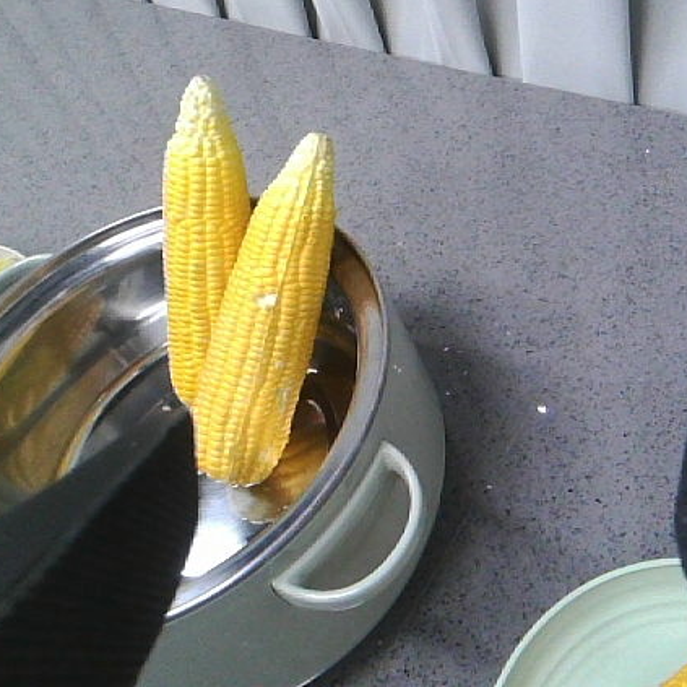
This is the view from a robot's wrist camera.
Q1. To place the pot at (306,556) at the white plate at (627,629), which direction across the image would it travel, left or right?
A1. right

Q2. so is the corn cob more than 0.16 m from the fingertips in a straight line or what? Write 1 for yes and 0 for no.
A2. 1

Q3. To bring the white plate at (627,629) over to the corn cob, does the robot need to move it down or up in the image?
A3. up

Q4. In the image, should the pot at (306,556) move up or down to reach the corn cob?
A4. up

